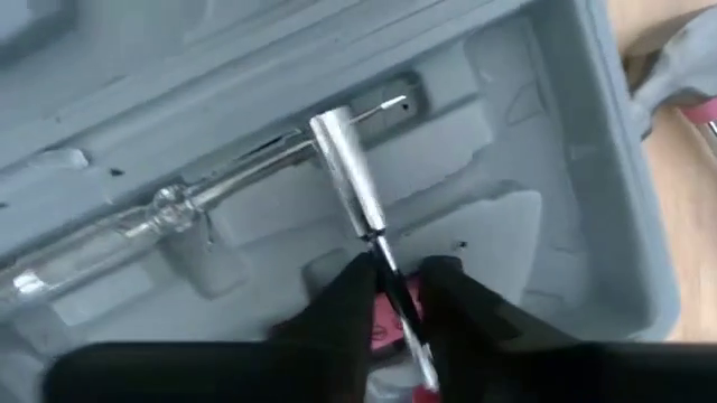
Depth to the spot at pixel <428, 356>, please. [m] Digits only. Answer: 0.099
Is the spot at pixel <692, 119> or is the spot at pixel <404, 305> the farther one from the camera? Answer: spot at pixel <692, 119>
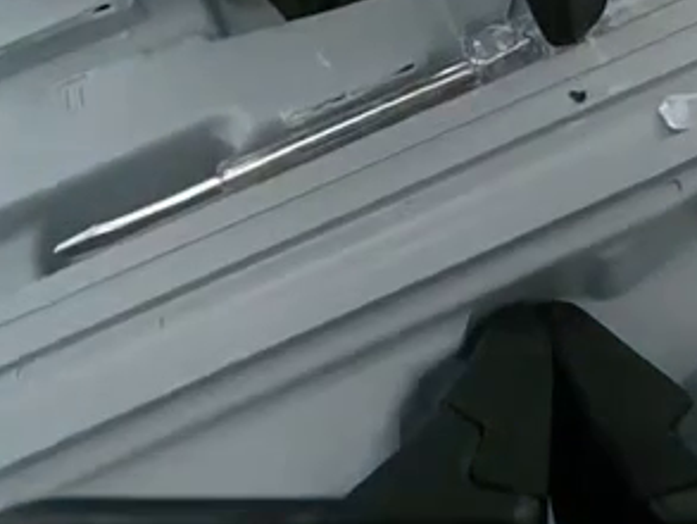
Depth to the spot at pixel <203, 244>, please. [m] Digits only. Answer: 0.104
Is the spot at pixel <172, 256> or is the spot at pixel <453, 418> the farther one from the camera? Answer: spot at pixel <172, 256>
